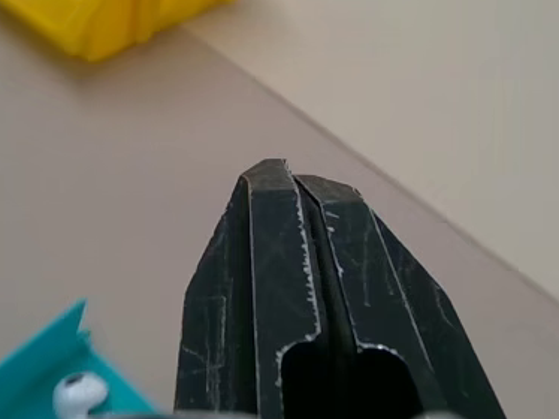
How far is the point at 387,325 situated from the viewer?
0.062 m

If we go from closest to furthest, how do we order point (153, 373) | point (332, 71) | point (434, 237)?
1. point (153, 373)
2. point (434, 237)
3. point (332, 71)

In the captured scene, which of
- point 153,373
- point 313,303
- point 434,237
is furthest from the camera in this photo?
point 434,237

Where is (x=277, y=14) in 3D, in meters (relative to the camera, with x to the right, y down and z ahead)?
(-0.002, -0.140, 0.419)

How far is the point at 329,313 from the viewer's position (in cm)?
6.4

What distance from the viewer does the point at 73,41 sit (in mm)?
306

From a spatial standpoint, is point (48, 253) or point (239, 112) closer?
point (48, 253)

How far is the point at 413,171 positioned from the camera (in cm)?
33.9

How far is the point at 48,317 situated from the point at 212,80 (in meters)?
0.178

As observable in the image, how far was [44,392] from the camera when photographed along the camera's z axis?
20.6 centimetres

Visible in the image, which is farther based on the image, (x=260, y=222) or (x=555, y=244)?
(x=555, y=244)

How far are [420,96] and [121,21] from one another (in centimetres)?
19.7

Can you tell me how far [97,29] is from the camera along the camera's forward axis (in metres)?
0.313

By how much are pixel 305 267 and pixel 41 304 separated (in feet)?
0.613

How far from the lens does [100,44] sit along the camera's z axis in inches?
12.70

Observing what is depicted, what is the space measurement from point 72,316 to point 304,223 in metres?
0.157

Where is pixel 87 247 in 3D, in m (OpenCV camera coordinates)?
(-0.081, 0.016, 0.250)

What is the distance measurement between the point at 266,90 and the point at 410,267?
0.971ft

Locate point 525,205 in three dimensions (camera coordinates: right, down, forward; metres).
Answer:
(0.139, -0.002, 0.345)

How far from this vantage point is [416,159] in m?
0.347

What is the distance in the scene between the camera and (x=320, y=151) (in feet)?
1.086

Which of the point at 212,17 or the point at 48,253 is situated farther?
the point at 212,17

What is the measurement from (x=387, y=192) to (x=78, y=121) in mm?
166
